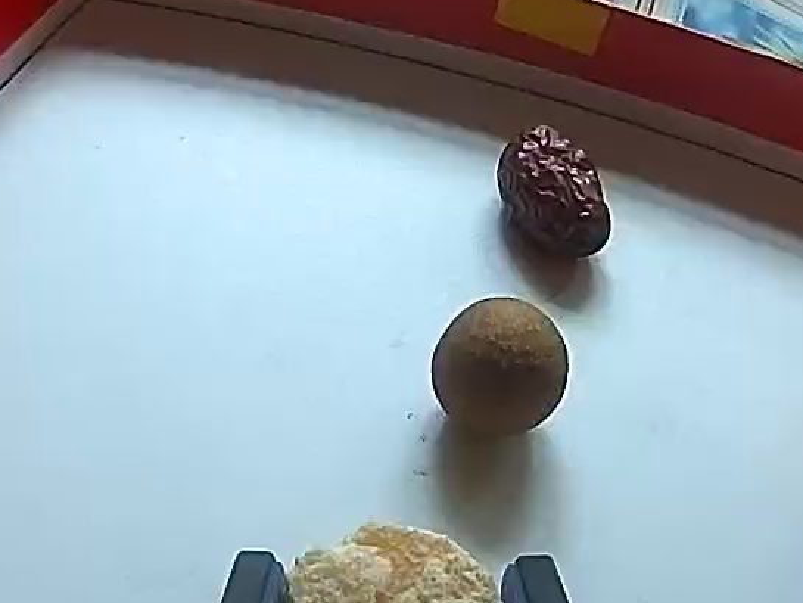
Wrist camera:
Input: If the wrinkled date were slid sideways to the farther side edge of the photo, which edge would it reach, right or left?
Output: left
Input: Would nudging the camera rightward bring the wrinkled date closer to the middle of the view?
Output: yes
